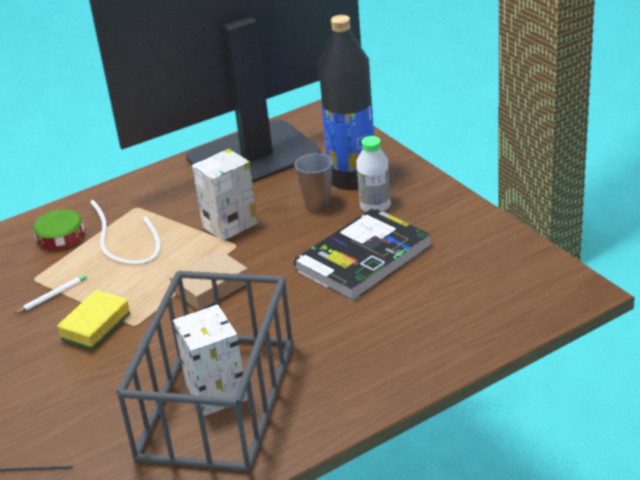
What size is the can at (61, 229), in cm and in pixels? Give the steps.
Actual size: about 8.2 cm
Opposite edges: (35, 236), (83, 224)
Size in pixels = sqrt((83 - 35)^2 + (236 - 224)^2) = 49 px
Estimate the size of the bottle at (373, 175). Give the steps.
Actual size: about 12.4 cm
Opposite edges: (371, 137), (375, 207)
Size in pixels = sqrt((375 - 371)^2 + (207 - 137)^2) = 70 px
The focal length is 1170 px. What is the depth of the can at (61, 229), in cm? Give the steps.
Distance = focal length * actual size / size in pixels = 1170 * 8.2 / 49 = 195.8 cm
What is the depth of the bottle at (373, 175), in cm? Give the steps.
Distance = focal length * actual size / size in pixels = 1170 * 12.4 / 70 = 207.3 cm
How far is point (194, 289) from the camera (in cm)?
183.2
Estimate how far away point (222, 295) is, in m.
1.855
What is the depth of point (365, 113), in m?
2.014
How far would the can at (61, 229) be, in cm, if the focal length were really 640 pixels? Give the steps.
Distance = focal length * actual size / size in pixels = 640 * 8.2 / 49 = 107.1 cm
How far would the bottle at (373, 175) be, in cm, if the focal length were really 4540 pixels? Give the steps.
Distance = focal length * actual size / size in pixels = 4540 * 12.4 / 70 = 804.2 cm
